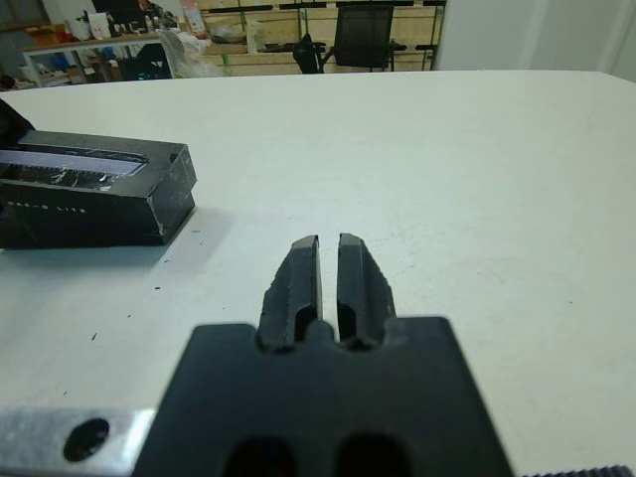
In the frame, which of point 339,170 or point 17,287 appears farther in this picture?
point 339,170

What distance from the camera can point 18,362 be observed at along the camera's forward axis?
0.112 m

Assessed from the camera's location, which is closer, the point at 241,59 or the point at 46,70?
the point at 241,59

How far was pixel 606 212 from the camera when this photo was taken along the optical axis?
185mm

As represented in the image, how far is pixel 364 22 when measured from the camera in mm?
2045

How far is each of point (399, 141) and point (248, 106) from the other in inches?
9.41

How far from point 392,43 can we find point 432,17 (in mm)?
443

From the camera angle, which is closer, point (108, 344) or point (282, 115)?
point (108, 344)

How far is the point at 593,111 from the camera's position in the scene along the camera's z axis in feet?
1.172

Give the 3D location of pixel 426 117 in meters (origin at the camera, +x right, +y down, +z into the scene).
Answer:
(0.116, -0.163, 0.349)

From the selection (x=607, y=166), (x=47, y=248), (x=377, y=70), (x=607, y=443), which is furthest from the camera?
(x=377, y=70)

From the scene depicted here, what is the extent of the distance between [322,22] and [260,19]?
543 millimetres

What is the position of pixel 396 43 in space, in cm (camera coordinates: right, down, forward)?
(51.9, -163.3, 225.9)

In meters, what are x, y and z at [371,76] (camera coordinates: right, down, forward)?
(0.081, -0.342, 0.562)

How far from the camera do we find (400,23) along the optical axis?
2.225m

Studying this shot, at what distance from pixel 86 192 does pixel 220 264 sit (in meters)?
0.072

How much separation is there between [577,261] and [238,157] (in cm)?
25.9

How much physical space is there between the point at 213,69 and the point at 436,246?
2.807 m

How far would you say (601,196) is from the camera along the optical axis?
0.200 meters

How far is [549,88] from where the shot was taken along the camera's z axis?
0.448m

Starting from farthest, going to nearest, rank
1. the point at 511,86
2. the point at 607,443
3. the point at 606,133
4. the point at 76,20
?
the point at 76,20, the point at 511,86, the point at 606,133, the point at 607,443

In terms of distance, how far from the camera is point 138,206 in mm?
147

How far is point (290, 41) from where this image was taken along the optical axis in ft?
8.088
